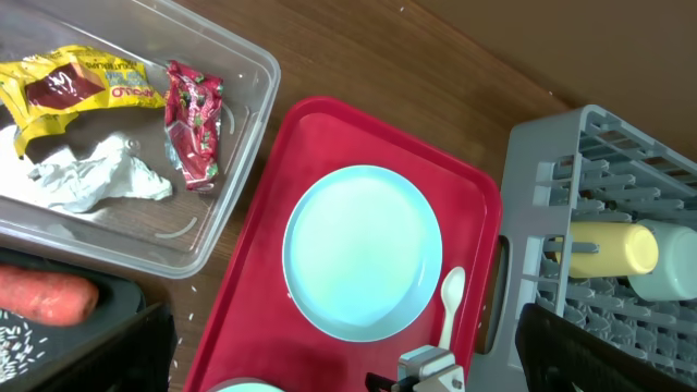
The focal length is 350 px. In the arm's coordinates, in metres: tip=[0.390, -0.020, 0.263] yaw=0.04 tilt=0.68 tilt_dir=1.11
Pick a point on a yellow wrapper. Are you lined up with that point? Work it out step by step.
Yellow wrapper: pixel (76, 87)
Where the gripper would land, going straight down: (246, 264)
Offset right in the picture ≈ -0.138 m
Offset up in the picture ≈ 0.139 m
Picture right, in the arm's axes = (cos(yaw), sin(yaw)) = (cos(0.04), sin(0.04)) = (0.999, 0.040)
Picture up, in the arm's axes = (-sin(yaw), cos(yaw)) = (-0.040, 0.999)
Move = offset right × picture right + offset up × picture up = -0.138 × (0.999, 0.040) + 0.139 × (-0.040, 0.999) = (-0.143, 0.133) m
Goal = tip + move = (0.390, -0.020) + (-0.143, 0.133) = (0.247, 0.113) m
Length of the move = √((-0.143)² + 0.133²) = 0.195 m
Lined up (within 0.02 m)? 0.195 ≥ 0.02, so no
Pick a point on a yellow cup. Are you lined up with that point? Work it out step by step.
Yellow cup: pixel (610, 249)
Where the gripper would land, going straight down: (246, 264)
Offset right in the picture ≈ 0.399 m
Offset up in the picture ≈ 0.017 m
Picture right, in the arm's axes = (cos(yaw), sin(yaw)) = (cos(0.04), sin(0.04)) = (0.999, 0.040)
Picture up, in the arm's axes = (-sin(yaw), cos(yaw)) = (-0.040, 0.999)
Move = offset right × picture right + offset up × picture up = 0.399 × (0.999, 0.040) + 0.017 × (-0.040, 0.999) = (0.398, 0.033) m
Goal = tip + move = (0.390, -0.020) + (0.398, 0.033) = (0.788, 0.013) m
Length of the move = √(0.398² + 0.033²) = 0.399 m
Lined up (within 0.02 m)? 0.399 ≥ 0.02, so no
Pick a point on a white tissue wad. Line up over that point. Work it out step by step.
White tissue wad: pixel (93, 180)
Where the gripper would land, going straight down: (246, 264)
Offset right in the picture ≈ -0.130 m
Offset up in the picture ≈ 0.072 m
Picture right, in the arm's axes = (cos(yaw), sin(yaw)) = (cos(0.04), sin(0.04)) = (0.999, 0.040)
Picture up, in the arm's axes = (-sin(yaw), cos(yaw)) = (-0.040, 0.999)
Move = offset right × picture right + offset up × picture up = -0.130 × (0.999, 0.040) + 0.072 × (-0.040, 0.999) = (-0.133, 0.067) m
Goal = tip + move = (0.390, -0.020) + (-0.133, 0.067) = (0.257, 0.047) m
Length of the move = √((-0.133)² + 0.067²) = 0.149 m
Lined up already (within 0.02 m)? 0.149 ≥ 0.02, so no
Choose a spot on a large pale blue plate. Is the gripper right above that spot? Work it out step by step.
Large pale blue plate: pixel (362, 253)
Where the gripper would land, going straight down: (246, 264)
Offset right in the picture ≈ 0.124 m
Offset up in the picture ≈ 0.011 m
Picture right, in the arm's axes = (cos(yaw), sin(yaw)) = (cos(0.04), sin(0.04)) = (0.999, 0.040)
Picture up, in the arm's axes = (-sin(yaw), cos(yaw)) = (-0.040, 0.999)
Move = offset right × picture right + offset up × picture up = 0.124 × (0.999, 0.040) + 0.011 × (-0.040, 0.999) = (0.123, 0.016) m
Goal = tip + move = (0.390, -0.020) + (0.123, 0.016) = (0.513, -0.004) m
Length of the move = √(0.123² + 0.016²) = 0.124 m
Lined up (within 0.02 m)? 0.124 ≥ 0.02, so no
